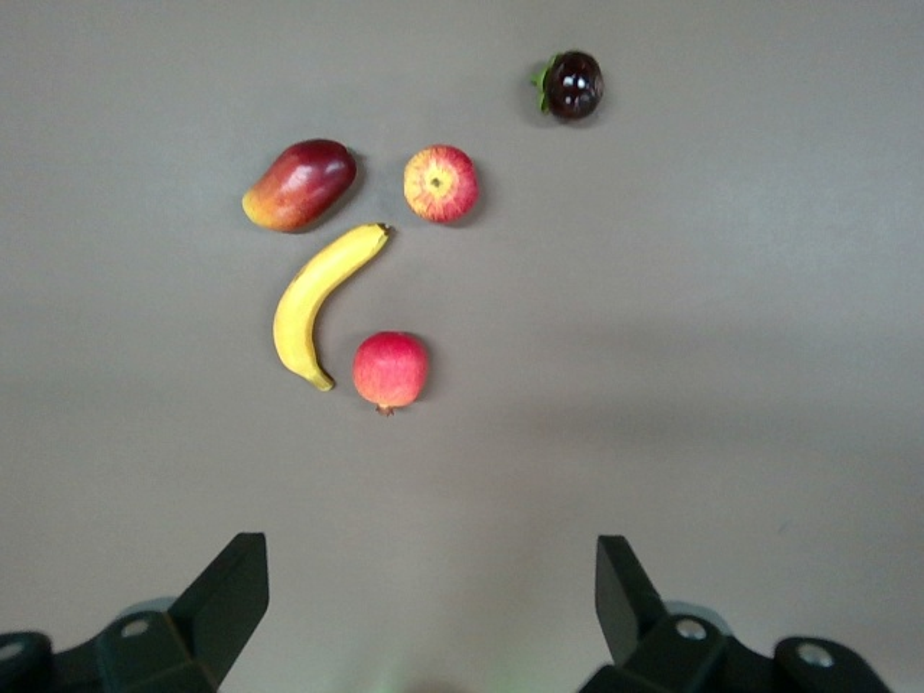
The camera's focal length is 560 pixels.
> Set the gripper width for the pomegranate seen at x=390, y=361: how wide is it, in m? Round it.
Around 0.08 m across.
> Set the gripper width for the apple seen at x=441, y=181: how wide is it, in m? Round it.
Around 0.07 m across.
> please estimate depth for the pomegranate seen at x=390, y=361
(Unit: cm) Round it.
55 cm from the camera.
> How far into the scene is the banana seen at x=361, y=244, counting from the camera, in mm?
It's 568 mm away.
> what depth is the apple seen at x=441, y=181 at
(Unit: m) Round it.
It's about 0.52 m away.
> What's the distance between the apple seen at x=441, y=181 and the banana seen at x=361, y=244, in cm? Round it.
approx 11 cm
